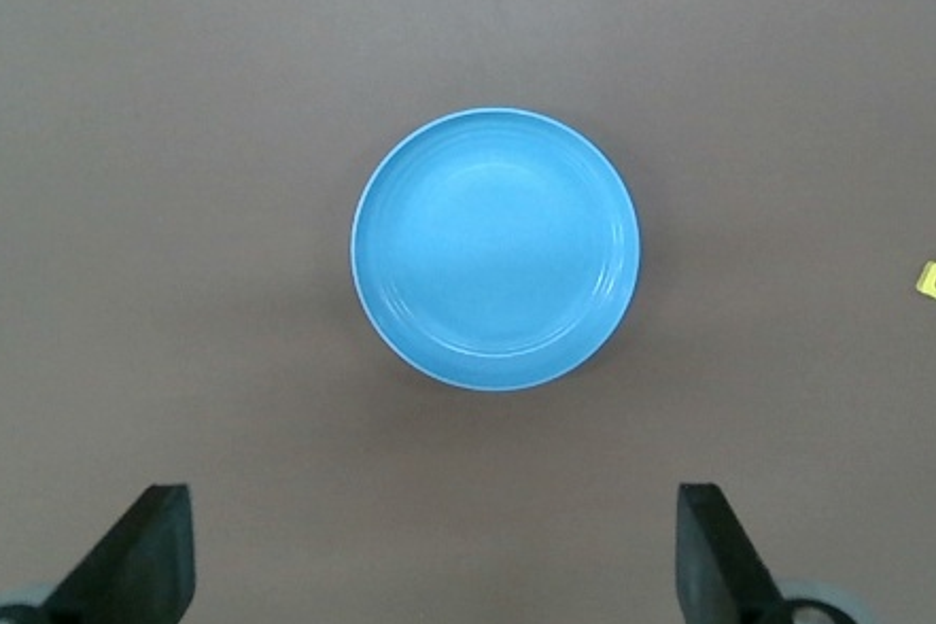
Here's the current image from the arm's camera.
Q1. Side offset from my fingertips to the blue plate located at column 493, row 245?
A1. 1.3 cm right, roughly.

Q2. In the approach direction, what's the distance between the fingertips and the blue plate located at column 493, row 245?
A2. Looks like 42.0 cm.

